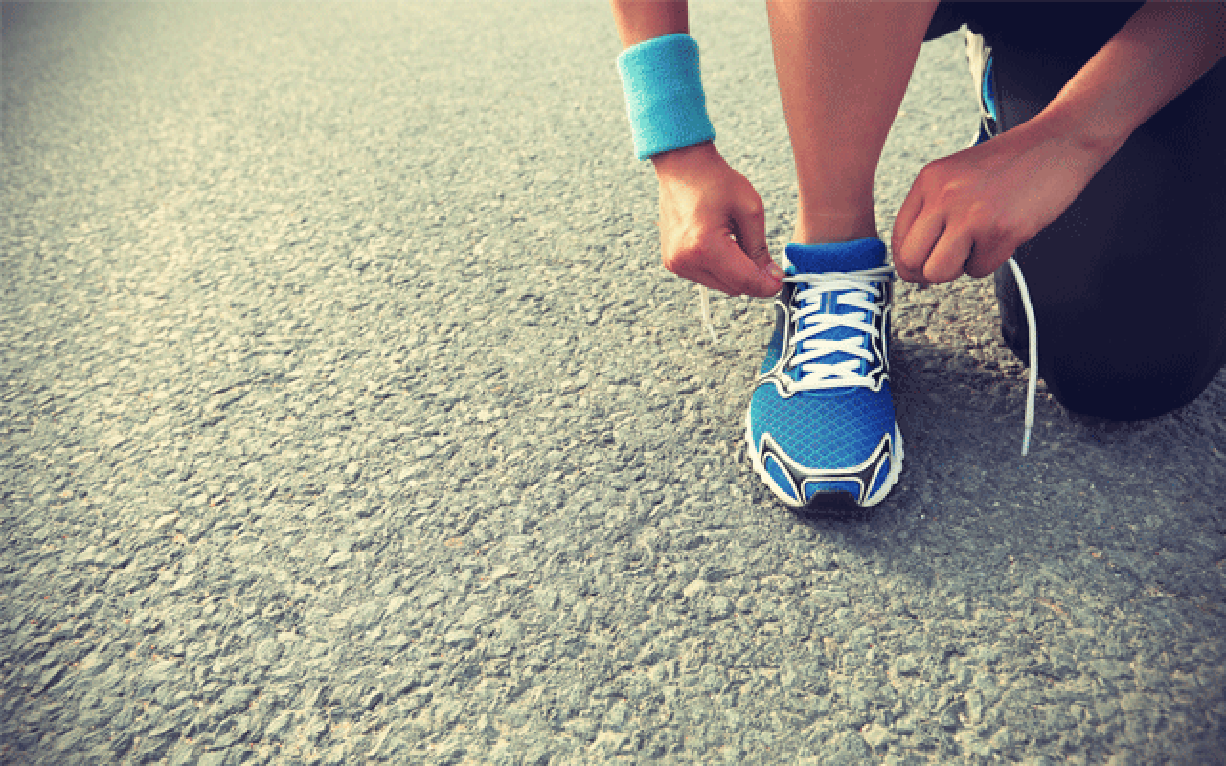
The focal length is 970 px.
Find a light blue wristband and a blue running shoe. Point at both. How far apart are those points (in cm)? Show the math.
Light blue wristband: at (663, 94), depth ≈ 63.5 cm
Blue running shoe: at (828, 382), depth ≈ 63.7 cm
Offset in the image plane ≈ 21.8 cm
Depth offset = 63.7 - 63.5 = 0.2 cm
Total distance = sqrt(offset in the image plane^2 + depth offset^2) = sqrt(21.8^2 + 0.2^2) = 21.8 cm
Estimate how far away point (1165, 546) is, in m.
0.577
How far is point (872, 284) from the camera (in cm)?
66.3
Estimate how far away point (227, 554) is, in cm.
63.9
